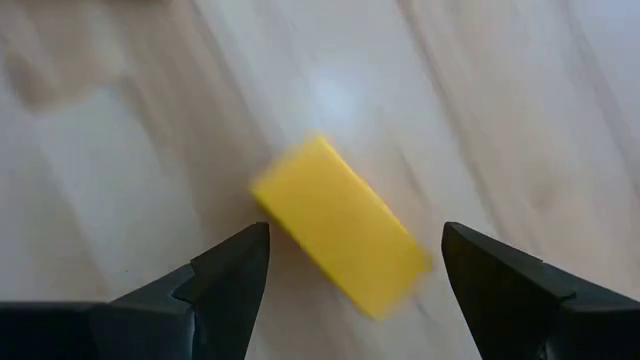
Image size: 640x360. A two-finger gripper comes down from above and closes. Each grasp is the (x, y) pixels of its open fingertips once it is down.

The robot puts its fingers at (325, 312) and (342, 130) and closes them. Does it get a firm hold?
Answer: Yes

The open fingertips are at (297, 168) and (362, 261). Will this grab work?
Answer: No

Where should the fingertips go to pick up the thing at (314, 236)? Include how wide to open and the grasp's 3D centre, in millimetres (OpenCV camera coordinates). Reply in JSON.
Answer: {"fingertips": [[290, 269], [386, 177]], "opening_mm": 52, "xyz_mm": [6, 16, 127]}

